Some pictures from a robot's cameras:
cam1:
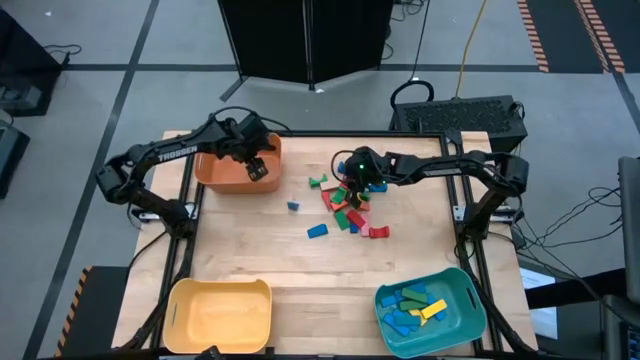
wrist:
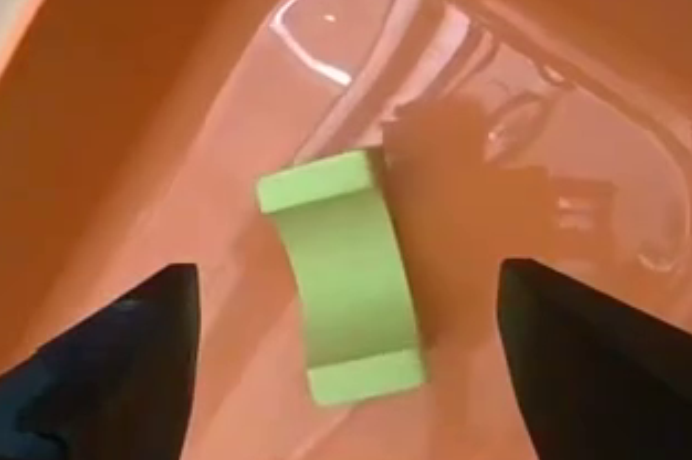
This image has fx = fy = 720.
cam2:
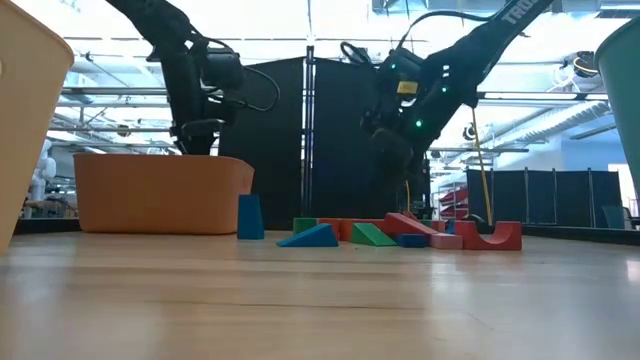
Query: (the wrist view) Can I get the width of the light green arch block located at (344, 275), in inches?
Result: 1.1 inches.
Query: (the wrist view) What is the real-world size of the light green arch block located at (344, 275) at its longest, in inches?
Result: 2.4 inches.
